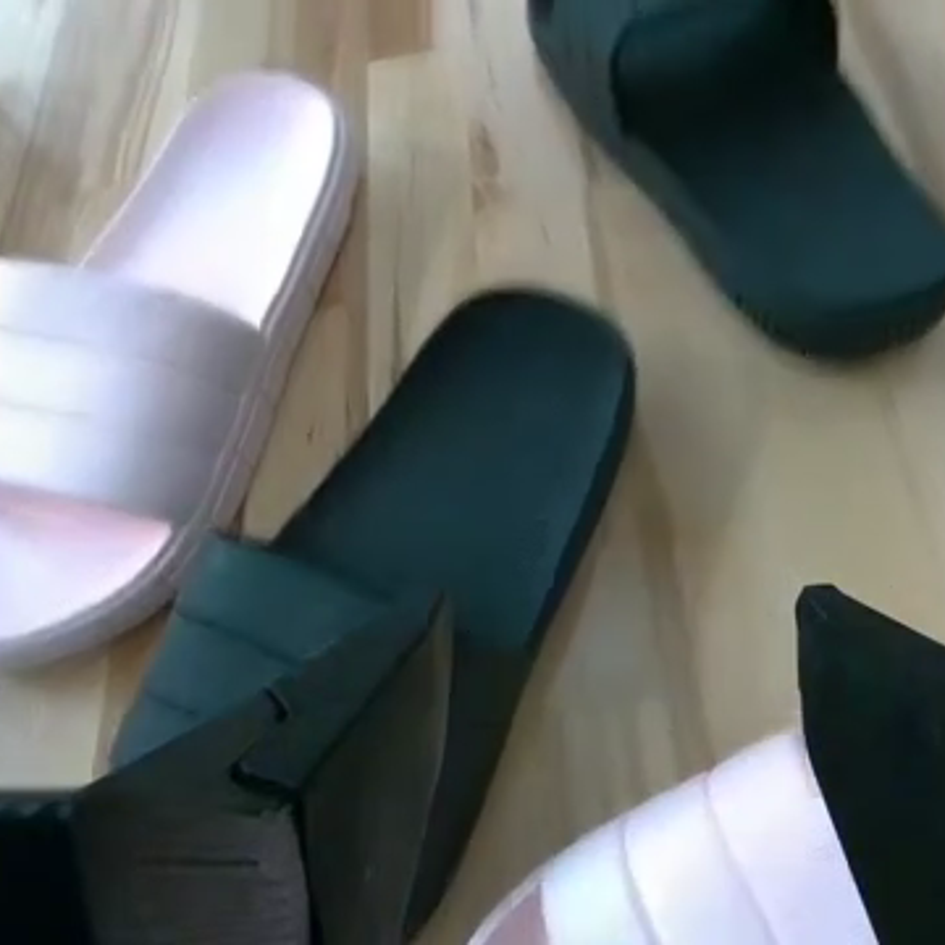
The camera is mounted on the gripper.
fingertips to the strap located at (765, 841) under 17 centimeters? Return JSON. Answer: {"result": true}
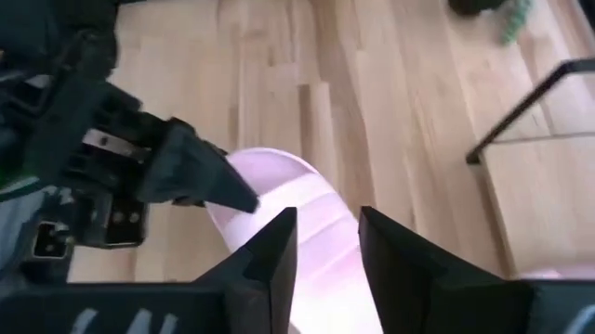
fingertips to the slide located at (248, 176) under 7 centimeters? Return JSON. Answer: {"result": false}
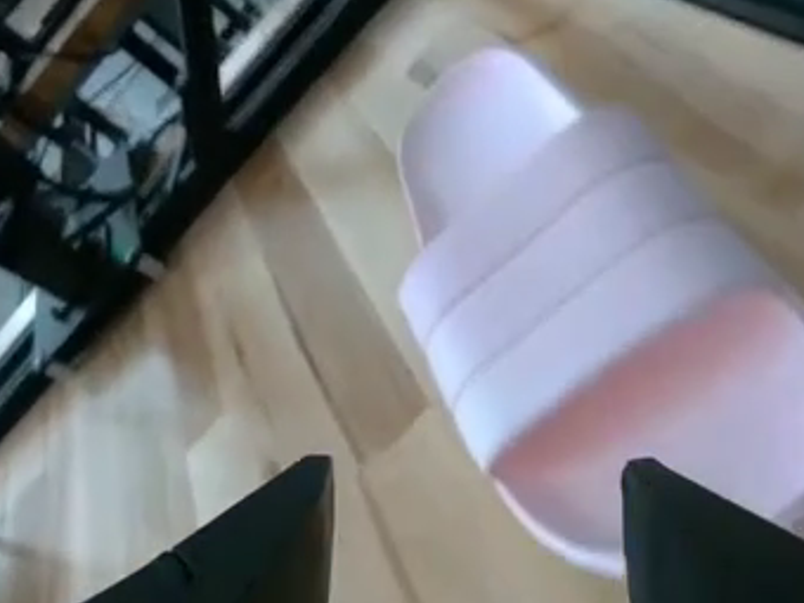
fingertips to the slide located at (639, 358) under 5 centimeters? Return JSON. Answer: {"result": false}
